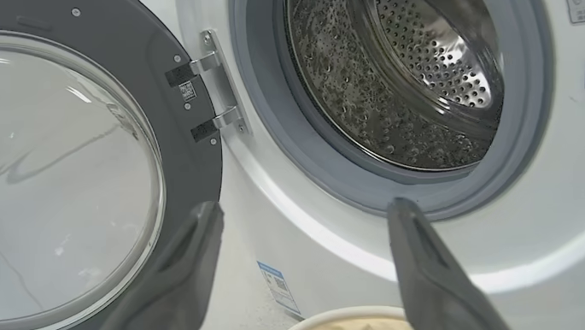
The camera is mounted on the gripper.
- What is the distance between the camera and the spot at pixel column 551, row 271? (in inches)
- roughly 13.6 in
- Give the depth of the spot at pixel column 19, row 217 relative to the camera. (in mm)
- roughly 426 mm
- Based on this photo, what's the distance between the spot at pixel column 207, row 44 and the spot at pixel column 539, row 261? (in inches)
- roughly 16.6 in
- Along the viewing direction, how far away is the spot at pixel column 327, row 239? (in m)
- roughly 0.559 m
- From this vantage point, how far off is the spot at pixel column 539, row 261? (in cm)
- roughly 36.2 cm
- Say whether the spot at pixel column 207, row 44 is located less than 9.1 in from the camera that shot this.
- nope
